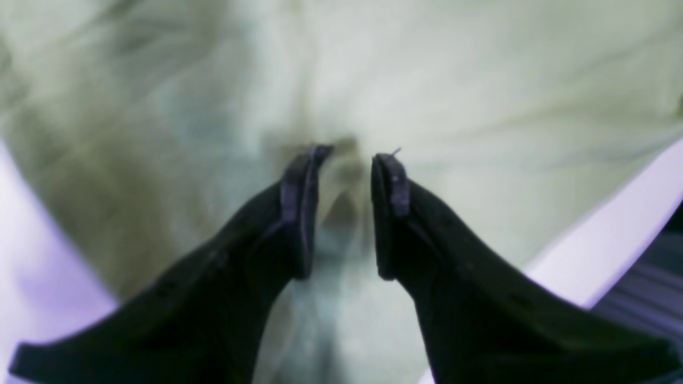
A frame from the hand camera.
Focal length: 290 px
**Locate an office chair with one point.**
No office chair visible

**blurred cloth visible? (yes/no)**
Yes

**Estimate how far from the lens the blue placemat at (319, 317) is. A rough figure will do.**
Not in frame

